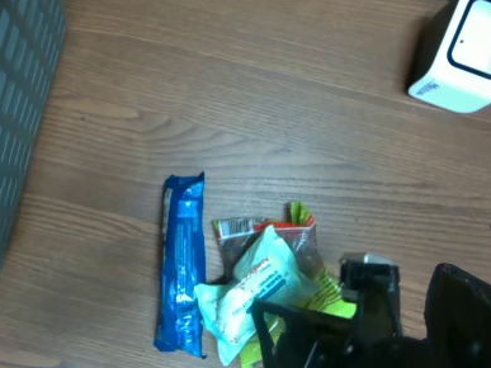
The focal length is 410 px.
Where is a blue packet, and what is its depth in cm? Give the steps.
Position in the image: (183, 192)
Opposite edges: (163, 264), (204, 265)
Size in pixels = √((204 − 163)² + (265 − 264)²) = 41 px
Real size ≈ 4.4 cm
Distance = focal length × real size ÷ size in pixels = 410 × 4.4 ÷ 41 = 44.0 cm
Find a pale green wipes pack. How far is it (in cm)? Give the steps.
Position in the image: (270, 281)
Opposite edges: (208, 328), (293, 258)
Size in pixels = √((293 − 208)² + (328 − 258)²) = 110 px
Real size ≈ 11.0 cm
Distance = focal length × real size ÷ size in pixels = 410 × 11.0 ÷ 110 = 41.0 cm
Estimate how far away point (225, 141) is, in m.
0.497
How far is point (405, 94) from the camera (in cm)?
52.8
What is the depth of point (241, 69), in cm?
51.5
